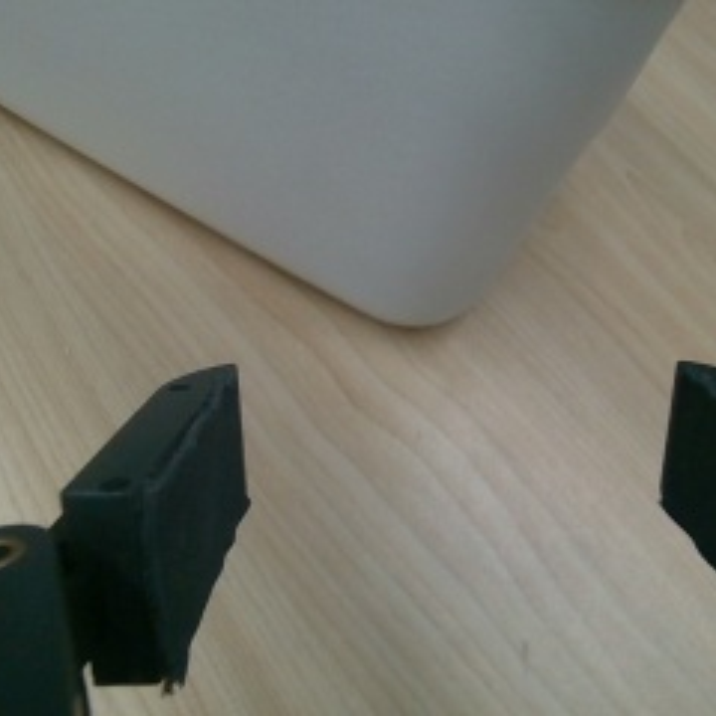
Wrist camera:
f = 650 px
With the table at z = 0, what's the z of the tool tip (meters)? 0.106
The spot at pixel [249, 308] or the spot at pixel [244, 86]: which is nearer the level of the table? spot at pixel [249, 308]
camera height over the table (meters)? 0.204
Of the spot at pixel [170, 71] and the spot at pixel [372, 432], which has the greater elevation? spot at pixel [170, 71]
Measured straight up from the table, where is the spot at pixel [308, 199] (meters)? 0.053
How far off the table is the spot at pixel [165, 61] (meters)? 0.076
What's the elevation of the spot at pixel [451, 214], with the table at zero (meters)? 0.073
